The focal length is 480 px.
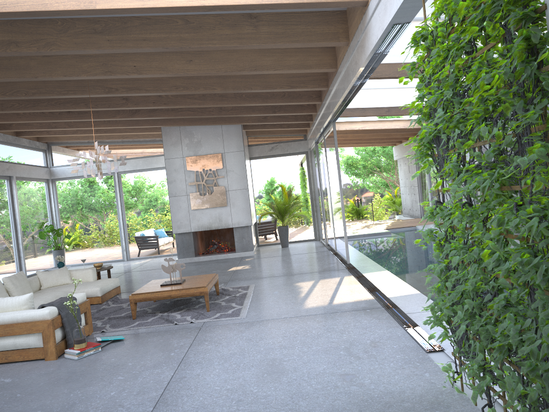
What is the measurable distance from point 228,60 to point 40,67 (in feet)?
8.82

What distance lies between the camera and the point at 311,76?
7.92 meters

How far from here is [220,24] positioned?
18.3ft

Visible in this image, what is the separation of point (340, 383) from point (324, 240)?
920 centimetres

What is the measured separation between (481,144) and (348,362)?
7.53 ft

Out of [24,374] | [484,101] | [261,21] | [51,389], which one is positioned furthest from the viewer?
[261,21]

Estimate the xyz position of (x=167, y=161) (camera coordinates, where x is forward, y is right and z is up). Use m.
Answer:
(12.11, -2.72, 1.13)

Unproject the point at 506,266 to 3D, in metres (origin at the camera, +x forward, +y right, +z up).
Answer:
(2.03, 0.99, -0.26)

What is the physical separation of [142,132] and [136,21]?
285 inches

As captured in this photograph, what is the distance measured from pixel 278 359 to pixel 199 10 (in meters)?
3.31

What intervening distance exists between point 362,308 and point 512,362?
3.42 m

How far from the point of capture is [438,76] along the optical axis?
2.43m

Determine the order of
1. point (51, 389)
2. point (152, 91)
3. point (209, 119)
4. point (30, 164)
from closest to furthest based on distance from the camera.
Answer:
point (51, 389)
point (152, 91)
point (209, 119)
point (30, 164)

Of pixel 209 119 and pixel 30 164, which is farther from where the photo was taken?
pixel 30 164

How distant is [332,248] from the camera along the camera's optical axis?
11571 mm

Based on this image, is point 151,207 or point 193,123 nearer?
point 193,123

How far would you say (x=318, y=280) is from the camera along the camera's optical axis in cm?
772

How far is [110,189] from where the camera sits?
46.9 feet

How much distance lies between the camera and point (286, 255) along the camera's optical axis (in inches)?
454

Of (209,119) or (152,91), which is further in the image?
(209,119)

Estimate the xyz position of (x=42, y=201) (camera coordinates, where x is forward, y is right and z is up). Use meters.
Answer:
(13.85, -6.75, 0.12)

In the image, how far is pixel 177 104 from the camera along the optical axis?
30.0 ft

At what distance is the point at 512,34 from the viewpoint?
1820 mm
